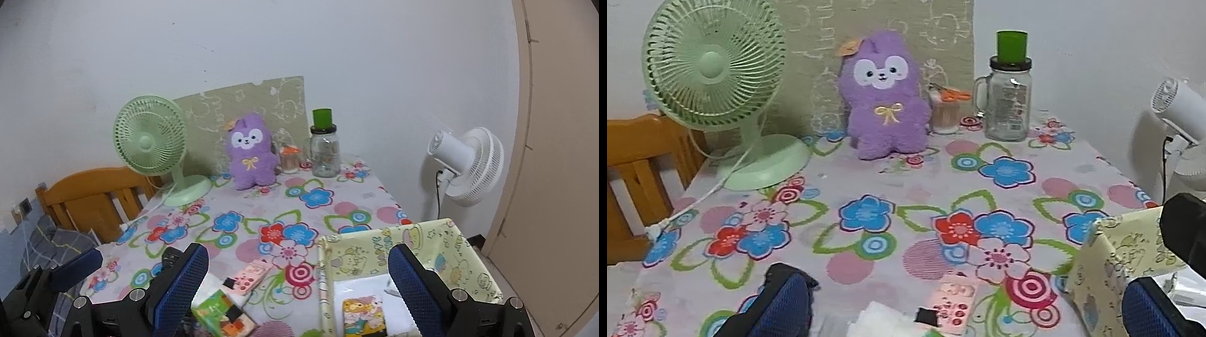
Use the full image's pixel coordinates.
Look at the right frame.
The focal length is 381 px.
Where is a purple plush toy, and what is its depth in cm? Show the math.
Position in the image: (885, 98)
Endpoints: (844, 103), (919, 87)
Size in the image = √((919 - 844)² + (103 - 87)²) = 77 px
True size ≈ 12.8 cm
Depth = focal length × true size / size in the image = 381 × 12.8 / 77 = 63.3 cm
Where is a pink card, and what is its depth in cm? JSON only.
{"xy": [956, 305], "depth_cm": 32.2}
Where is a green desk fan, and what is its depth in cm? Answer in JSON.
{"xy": [718, 67], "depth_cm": 39.1}
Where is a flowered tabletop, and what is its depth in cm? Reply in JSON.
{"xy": [896, 179], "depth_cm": 55.1}
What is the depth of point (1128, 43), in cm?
79.1
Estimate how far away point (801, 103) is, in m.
0.670
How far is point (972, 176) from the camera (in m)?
0.553
